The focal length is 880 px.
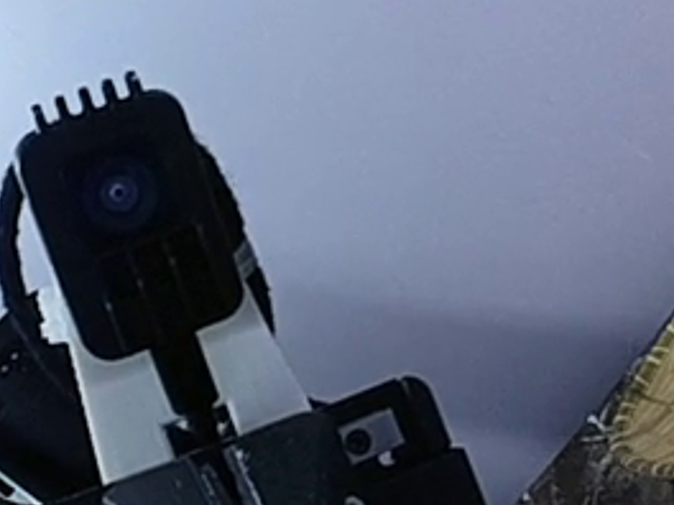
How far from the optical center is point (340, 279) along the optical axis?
730 millimetres

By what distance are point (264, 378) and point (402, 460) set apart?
36 mm

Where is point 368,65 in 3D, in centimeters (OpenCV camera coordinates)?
(2.7, -15.4, 71.0)

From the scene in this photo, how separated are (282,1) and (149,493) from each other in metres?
0.60

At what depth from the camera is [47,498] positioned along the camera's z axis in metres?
0.24

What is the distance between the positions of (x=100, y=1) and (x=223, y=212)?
0.57 metres

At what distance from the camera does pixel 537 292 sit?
2.433 ft

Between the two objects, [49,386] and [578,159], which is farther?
[578,159]

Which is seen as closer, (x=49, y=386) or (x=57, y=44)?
(x=49, y=386)

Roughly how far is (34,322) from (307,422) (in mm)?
107

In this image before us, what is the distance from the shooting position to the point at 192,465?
6.43 inches

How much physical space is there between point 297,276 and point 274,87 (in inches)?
6.19

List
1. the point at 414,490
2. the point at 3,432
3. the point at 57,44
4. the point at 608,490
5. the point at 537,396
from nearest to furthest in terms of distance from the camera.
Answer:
the point at 414,490, the point at 3,432, the point at 608,490, the point at 57,44, the point at 537,396

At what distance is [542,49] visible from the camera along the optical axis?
716 mm

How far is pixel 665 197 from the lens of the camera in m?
0.74

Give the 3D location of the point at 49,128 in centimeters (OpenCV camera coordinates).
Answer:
(-5.7, -2.4, 16.5)

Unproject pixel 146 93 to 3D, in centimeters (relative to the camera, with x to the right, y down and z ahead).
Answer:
(-3.8, -3.2, 17.0)

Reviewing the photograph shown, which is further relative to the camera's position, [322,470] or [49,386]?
[49,386]

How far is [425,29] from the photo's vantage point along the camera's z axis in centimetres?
70.9

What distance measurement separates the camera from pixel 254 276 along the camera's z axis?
7.91 inches

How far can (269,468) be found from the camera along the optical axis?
15.4 cm

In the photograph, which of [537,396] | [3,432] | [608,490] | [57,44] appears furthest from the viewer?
[537,396]

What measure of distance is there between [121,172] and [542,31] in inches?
24.04
